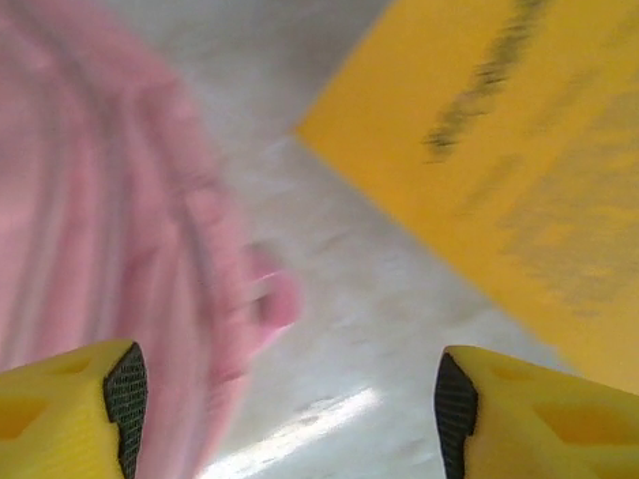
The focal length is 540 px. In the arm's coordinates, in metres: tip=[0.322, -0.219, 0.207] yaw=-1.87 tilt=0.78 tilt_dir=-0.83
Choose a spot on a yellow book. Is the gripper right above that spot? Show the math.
Yellow book: pixel (555, 116)
Going straight down, the gripper lands at: (148, 322)
Gap right in the image ≈ 0.128 m
Gap up in the image ≈ 0.075 m
Image right, in the arm's axes = (cos(yaw), sin(yaw)) = (cos(-1.87), sin(-1.87)) = (-0.295, -0.956)
Image up, in the arm's axes = (-sin(yaw), cos(yaw)) = (0.956, -0.295)
Move = gap right * image right + gap up * image up = 0.128 * (-0.295, -0.956) + 0.075 * (0.956, -0.295) = (0.034, -0.144) m
Goal = tip + move = (0.322, -0.219) + (0.034, -0.144) = (0.356, -0.363) m
Length of the move = sqrt(0.034^2 + (-0.144)^2) = 0.148 m
Lined up (within 0.02 m)? 0.148 >= 0.02, so no
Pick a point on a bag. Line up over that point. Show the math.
Bag: pixel (10, 211)
Going straight down, the gripper lands at: (148, 322)
Gap right in the image ≈ -0.050 m
Gap up in the image ≈ 0.037 m
Image right, in the arm's axes = (cos(yaw), sin(yaw)) = (cos(-1.87), sin(-1.87)) = (-0.295, -0.956)
Image up, in the arm's axes = (-sin(yaw), cos(yaw)) = (0.956, -0.295)
Move = gap right * image right + gap up * image up = -0.050 * (-0.295, -0.956) + 0.037 * (0.956, -0.295) = (0.050, 0.037) m
Goal = tip + move = (0.322, -0.219) + (0.050, 0.037) = (0.372, -0.182) m
Length of the move = sqrt(0.050^2 + 0.037^2) = 0.062 m
Lined up already (within 0.02 m)? 0.062 >= 0.02, so no
